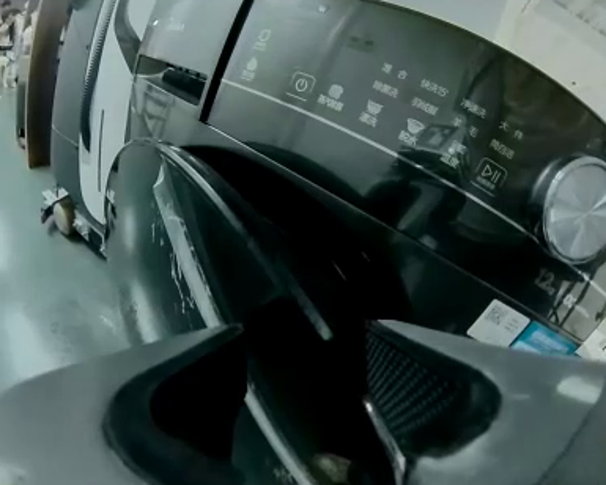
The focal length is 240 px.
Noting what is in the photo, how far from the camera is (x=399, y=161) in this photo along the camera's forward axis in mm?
130

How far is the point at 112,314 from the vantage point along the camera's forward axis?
2.138ft

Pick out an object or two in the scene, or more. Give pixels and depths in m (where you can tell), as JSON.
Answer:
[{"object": "door", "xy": [216, 235]}, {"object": "washing machine", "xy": [424, 109], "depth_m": 0.114}]

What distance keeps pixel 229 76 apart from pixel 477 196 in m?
0.200

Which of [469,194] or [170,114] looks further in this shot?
[170,114]

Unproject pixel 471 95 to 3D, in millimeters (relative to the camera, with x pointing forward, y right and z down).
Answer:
(101, 96, -79)

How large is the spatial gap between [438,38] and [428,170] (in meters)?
0.080

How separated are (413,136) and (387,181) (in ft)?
0.102

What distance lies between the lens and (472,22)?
8.5 centimetres

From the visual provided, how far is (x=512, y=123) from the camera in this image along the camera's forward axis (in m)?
0.097

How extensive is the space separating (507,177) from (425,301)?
94 mm

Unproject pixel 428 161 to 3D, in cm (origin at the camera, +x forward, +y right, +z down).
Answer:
(12.3, 7.4, -4.5)

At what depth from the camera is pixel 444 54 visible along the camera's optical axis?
98mm

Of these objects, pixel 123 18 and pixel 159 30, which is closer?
pixel 159 30

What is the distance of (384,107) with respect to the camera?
123 millimetres

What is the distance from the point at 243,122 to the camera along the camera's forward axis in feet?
0.548

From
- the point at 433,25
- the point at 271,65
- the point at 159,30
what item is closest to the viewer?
the point at 433,25

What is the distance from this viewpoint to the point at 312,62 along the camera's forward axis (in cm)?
13.0
